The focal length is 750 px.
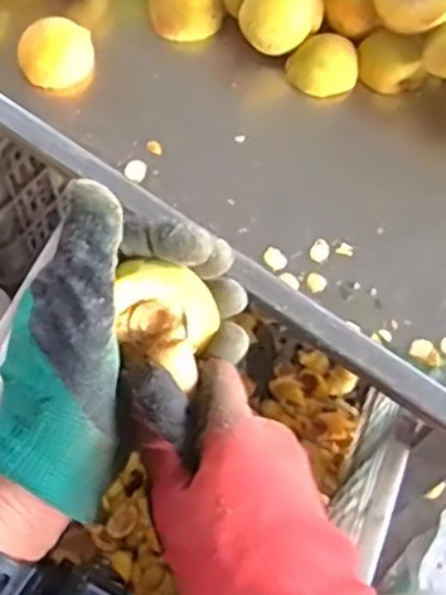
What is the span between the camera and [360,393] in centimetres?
92.7

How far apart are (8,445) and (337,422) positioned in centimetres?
60.2

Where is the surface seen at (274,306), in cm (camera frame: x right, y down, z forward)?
(3.3, 0.6, 48.4)

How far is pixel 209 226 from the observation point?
0.574 m

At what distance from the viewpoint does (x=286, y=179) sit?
594mm

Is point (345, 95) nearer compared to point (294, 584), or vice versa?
point (294, 584)

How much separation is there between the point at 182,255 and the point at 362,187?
11.32 inches

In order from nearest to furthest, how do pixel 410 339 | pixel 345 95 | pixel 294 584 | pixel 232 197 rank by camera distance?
1. pixel 294 584
2. pixel 410 339
3. pixel 232 197
4. pixel 345 95

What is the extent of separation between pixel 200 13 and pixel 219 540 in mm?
475

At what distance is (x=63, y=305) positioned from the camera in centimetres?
32.8

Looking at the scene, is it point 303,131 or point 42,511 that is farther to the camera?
point 303,131

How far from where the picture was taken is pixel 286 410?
2.885 ft

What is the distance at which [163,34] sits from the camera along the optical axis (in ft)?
2.126

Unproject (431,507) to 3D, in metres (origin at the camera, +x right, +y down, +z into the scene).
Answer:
(0.235, 0.236, 0.858)

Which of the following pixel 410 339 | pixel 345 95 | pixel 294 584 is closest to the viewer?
pixel 294 584

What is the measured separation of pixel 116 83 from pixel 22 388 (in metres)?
0.374

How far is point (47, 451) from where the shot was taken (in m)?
0.330

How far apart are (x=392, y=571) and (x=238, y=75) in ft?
1.843

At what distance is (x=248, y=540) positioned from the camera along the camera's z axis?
0.313 metres

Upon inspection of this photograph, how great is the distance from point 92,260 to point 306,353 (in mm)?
628

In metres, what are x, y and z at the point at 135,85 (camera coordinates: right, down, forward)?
(-0.074, -0.179, 0.630)

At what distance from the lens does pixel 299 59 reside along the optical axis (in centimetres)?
63.3

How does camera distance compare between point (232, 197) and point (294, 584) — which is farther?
point (232, 197)
